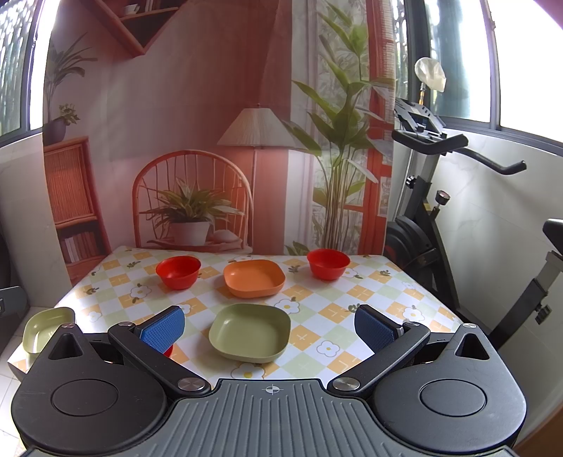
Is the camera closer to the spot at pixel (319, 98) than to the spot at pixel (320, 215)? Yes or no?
yes
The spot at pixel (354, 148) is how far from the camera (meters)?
From where the picture was taken, the spot at pixel (354, 148) is about 0.826 metres away.
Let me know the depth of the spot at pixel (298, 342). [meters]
The spot at pixel (298, 342) sits 0.481 metres from the camera.
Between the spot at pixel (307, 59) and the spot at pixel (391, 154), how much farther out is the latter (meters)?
Depth-wise, the spot at pixel (391, 154) exceeds the spot at pixel (307, 59) by 0.164 metres.
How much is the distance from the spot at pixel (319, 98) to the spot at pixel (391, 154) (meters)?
The Euclidean distance from the spot at pixel (319, 98) to the spot at pixel (391, 154) measures 0.331 metres.
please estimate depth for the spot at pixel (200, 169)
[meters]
The depth of the spot at pixel (200, 169) is 0.791 metres.
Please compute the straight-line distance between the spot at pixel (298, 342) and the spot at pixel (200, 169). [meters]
The spot at pixel (298, 342) and the spot at pixel (200, 169) are 0.594 metres apart.
